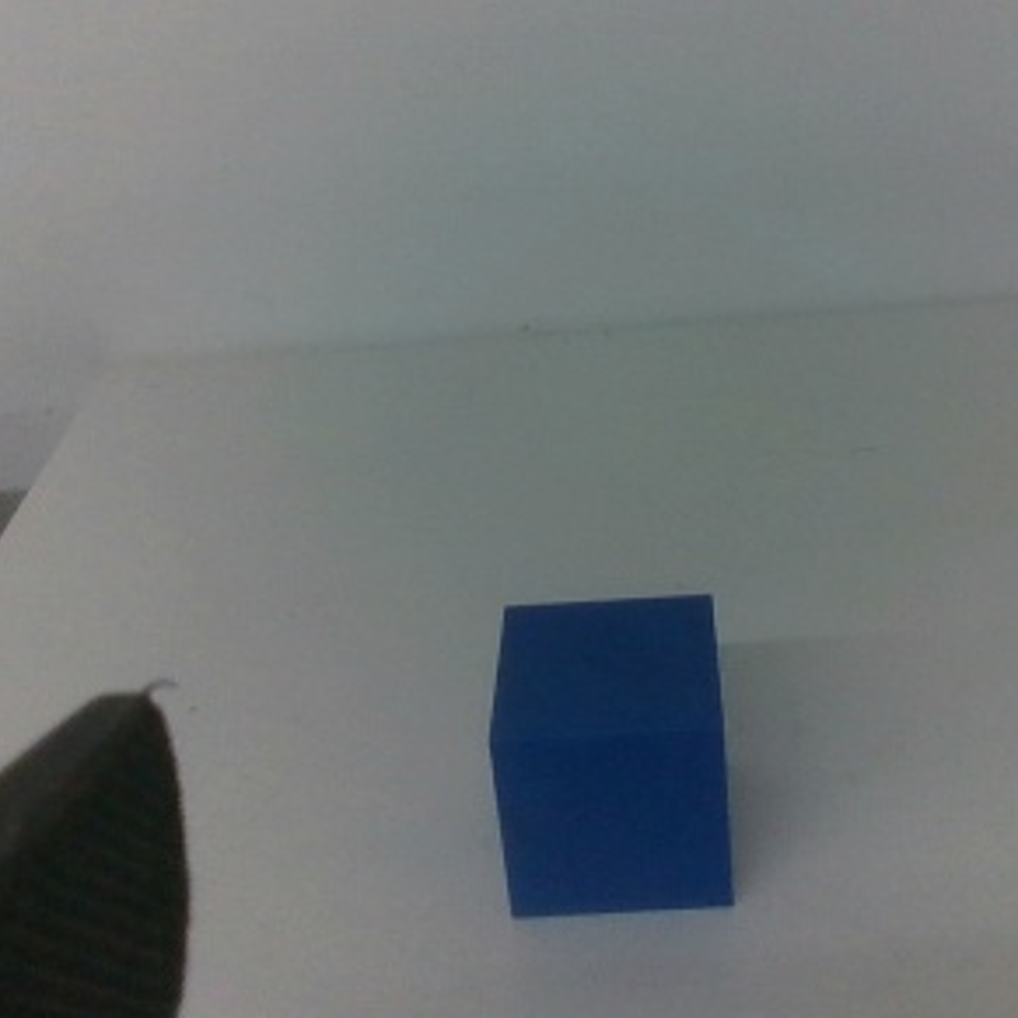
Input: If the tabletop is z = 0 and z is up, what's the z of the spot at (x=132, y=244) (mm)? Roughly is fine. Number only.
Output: 51
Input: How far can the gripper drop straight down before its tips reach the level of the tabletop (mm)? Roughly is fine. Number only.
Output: 186
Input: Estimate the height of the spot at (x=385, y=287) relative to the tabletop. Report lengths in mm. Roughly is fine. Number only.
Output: 25
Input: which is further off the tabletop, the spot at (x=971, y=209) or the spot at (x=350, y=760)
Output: spot at (x=971, y=209)
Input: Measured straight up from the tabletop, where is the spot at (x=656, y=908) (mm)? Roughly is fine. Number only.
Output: 0
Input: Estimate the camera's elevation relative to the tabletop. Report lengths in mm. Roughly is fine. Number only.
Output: 268
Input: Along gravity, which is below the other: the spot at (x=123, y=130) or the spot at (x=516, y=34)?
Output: spot at (x=123, y=130)
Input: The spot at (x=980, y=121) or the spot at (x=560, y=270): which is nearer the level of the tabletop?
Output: spot at (x=560, y=270)
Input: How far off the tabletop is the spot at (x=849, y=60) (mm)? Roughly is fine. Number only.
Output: 102
